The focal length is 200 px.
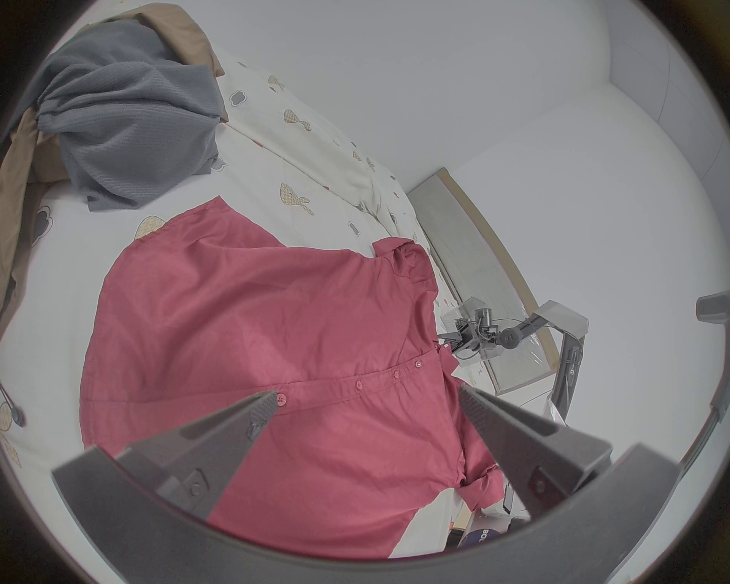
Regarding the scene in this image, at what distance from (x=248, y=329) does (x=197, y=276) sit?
0.064 meters

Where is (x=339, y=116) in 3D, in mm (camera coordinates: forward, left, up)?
(723, 120, 816)

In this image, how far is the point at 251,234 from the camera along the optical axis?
0.222 metres

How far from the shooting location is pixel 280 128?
36.5cm

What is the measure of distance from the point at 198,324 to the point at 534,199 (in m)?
1.671

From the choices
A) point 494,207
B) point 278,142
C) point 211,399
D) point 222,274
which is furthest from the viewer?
point 494,207

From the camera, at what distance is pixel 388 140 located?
93.2 centimetres

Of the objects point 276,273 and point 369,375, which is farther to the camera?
point 369,375

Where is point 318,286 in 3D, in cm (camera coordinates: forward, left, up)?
(25.7, 6.2, 0.8)

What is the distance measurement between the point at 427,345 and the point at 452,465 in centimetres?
25.7

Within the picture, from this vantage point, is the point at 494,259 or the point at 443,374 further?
the point at 494,259

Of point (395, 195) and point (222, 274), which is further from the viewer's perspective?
point (395, 195)

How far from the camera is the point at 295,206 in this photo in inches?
13.43

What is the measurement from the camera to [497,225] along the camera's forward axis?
1124 millimetres

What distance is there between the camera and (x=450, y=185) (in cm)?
123.7

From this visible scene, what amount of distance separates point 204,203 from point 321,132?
431mm

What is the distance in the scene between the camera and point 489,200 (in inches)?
45.73

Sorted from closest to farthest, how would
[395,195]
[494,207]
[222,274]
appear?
[222,274], [395,195], [494,207]

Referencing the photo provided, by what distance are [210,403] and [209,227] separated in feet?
0.585

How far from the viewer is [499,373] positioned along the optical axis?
930mm

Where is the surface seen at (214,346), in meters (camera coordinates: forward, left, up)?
(0.132, 0.121, -0.044)

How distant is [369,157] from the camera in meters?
0.959

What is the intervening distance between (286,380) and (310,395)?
0.095 ft
